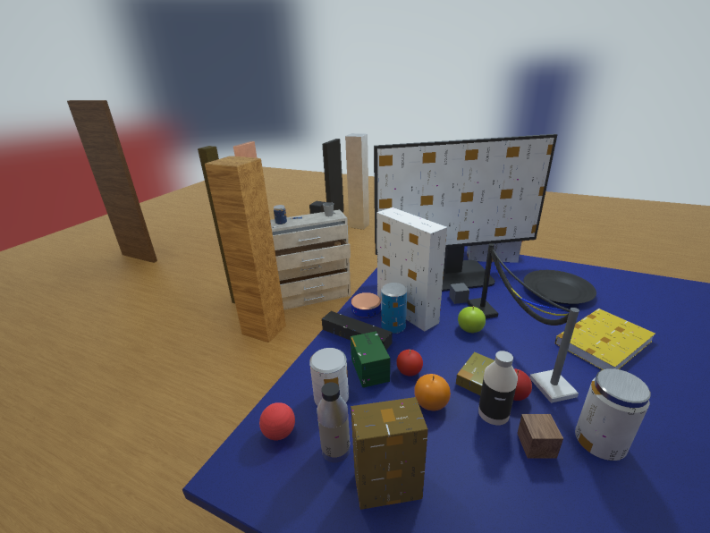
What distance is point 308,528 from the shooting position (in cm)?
58.8

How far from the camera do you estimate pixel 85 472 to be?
1663mm

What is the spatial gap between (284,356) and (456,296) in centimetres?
145.4

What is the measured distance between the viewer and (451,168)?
1080 mm

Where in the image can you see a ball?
(277, 421)

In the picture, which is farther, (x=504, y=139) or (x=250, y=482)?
(x=504, y=139)

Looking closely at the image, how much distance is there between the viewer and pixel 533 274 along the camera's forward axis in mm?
1212

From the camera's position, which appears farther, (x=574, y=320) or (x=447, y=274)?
(x=447, y=274)

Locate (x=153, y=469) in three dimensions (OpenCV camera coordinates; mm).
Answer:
(-882, 890, 1662)

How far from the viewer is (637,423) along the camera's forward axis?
620 millimetres

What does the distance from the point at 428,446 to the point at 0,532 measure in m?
1.808

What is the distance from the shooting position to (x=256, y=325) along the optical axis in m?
2.376

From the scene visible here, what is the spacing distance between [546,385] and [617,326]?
0.311 meters

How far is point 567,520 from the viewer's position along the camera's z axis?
0.585m

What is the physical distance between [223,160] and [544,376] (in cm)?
180.3

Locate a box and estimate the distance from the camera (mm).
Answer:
[412, 262], 955 mm

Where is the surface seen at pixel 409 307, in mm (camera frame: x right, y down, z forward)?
(148, 109, 1022)

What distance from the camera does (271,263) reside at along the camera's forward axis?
7.459 feet

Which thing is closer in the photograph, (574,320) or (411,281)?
(574,320)

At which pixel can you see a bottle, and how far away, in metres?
[333, 424], 0.636 metres

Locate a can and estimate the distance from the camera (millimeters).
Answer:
(329,371), 735 millimeters
